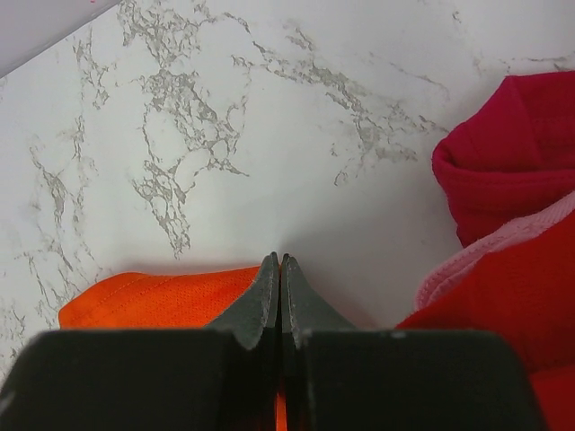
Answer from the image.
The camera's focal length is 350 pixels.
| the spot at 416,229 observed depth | 13.4 centimeters |
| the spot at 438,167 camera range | 11.5 centimeters |
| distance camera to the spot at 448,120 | 12.9 centimeters |
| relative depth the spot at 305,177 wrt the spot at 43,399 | 12.0 centimeters |
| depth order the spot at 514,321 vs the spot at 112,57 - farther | the spot at 112,57 |
